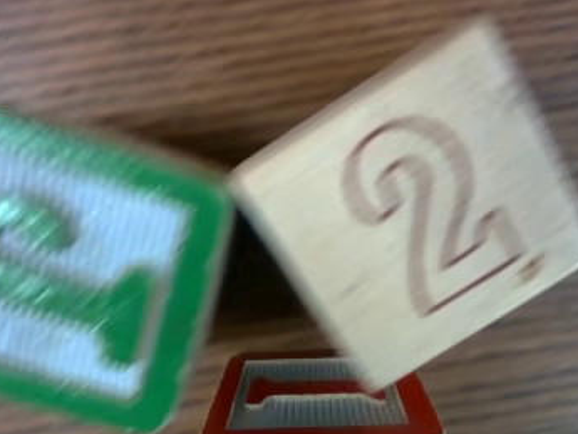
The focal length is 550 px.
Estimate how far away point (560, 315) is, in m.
0.094
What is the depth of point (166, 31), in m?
0.079
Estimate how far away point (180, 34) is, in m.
0.079
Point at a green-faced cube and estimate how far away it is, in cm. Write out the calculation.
Location: (71, 233)
Endpoints: (22, 399), (92, 136)
Size in pixels = sqrt((92 - 22)^2 + (399 - 136)^2) = 272 px
Actual size: about 2.9 cm
Distance = focal length * actual size / size in pixels = 550 * 2.9 / 272 = 5.9 cm
